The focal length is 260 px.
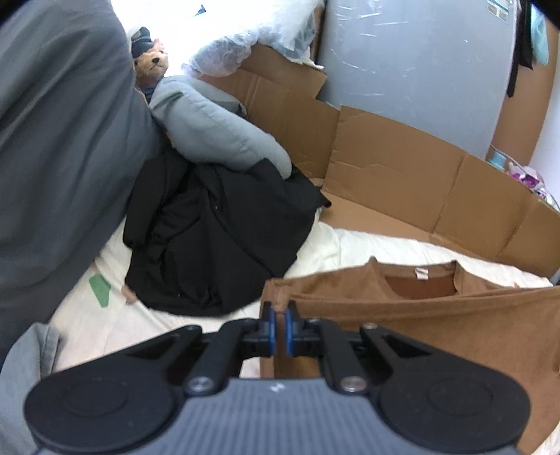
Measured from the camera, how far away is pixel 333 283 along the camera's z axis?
339 millimetres

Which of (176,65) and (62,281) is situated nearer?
(62,281)

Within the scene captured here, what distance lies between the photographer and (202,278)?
30.0cm

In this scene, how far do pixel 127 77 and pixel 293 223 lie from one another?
1.065ft

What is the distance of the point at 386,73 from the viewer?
1.288 feet

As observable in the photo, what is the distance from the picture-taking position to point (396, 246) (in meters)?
0.435

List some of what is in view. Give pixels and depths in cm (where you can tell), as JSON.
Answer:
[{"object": "brown T-shirt", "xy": [438, 326]}, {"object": "teddy bear", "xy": [151, 67], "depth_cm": 32.7}, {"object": "grey neck pillow", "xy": [210, 133], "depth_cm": 31.7}]

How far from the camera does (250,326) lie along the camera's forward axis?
0.102 m

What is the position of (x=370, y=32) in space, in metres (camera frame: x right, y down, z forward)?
(0.182, -0.418, 0.351)

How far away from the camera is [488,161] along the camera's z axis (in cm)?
40.3

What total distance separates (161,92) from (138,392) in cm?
38.8

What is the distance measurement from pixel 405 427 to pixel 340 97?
1.858ft

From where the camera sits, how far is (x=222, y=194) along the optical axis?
0.328m

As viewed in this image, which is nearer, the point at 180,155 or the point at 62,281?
the point at 62,281

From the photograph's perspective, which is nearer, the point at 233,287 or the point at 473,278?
the point at 233,287

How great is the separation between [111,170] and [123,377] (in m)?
0.309

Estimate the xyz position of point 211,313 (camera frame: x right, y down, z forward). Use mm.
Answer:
(-73, 75, 280)

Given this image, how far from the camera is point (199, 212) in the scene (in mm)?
329
